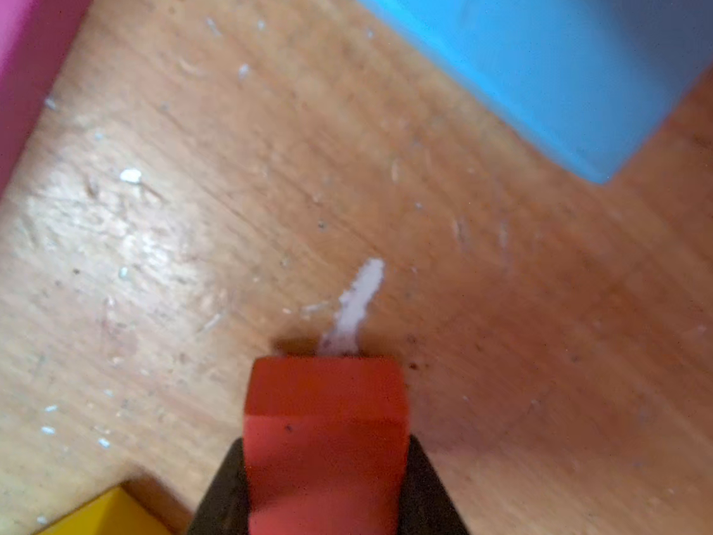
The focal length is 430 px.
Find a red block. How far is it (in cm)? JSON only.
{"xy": [327, 411], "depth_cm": 7.4}
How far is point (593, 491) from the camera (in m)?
0.11
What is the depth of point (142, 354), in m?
0.09
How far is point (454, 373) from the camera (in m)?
0.10
